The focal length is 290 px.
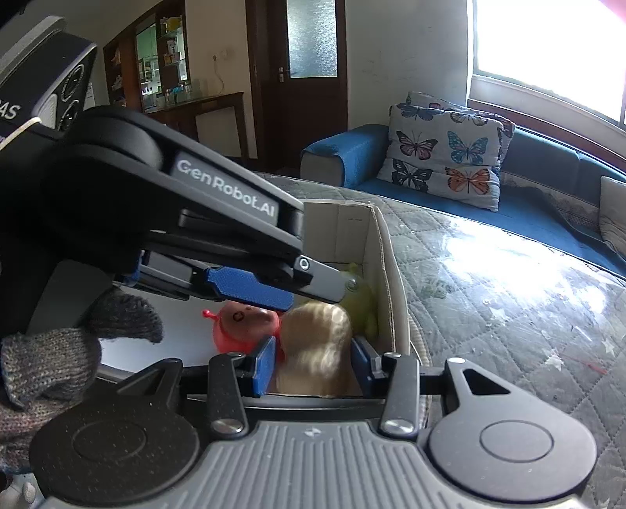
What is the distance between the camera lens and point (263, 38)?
171.3cm

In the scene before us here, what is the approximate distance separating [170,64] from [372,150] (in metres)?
2.521

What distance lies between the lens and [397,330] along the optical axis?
0.511 feet

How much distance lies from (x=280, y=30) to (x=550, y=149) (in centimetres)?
208.9

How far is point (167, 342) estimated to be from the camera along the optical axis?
0.741ft

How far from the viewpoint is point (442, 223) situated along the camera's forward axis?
1.270ft

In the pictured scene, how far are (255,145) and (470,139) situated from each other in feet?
5.636

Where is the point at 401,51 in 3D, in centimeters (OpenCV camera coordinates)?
(51.1, -128.0, 131.3)

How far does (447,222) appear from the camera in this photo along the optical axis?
38.9 cm

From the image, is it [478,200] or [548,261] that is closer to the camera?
[548,261]

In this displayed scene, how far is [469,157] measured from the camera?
3.826 ft

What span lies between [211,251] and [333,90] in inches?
82.79

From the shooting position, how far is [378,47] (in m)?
1.359

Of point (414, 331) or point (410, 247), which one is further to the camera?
point (410, 247)

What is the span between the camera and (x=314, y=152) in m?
1.141

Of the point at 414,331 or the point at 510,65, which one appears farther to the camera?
the point at 510,65

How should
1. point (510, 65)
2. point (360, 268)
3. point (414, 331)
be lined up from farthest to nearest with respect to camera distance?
point (510, 65)
point (360, 268)
point (414, 331)

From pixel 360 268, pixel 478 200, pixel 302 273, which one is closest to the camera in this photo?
pixel 302 273

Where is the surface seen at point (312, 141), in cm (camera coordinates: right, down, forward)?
(-2.9, -96.6, 211.5)

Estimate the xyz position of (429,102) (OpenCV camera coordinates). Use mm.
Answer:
(612, -876, 1283)

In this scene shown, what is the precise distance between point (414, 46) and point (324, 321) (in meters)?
1.810

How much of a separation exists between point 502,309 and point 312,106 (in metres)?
2.115

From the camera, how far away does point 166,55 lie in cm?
212.3
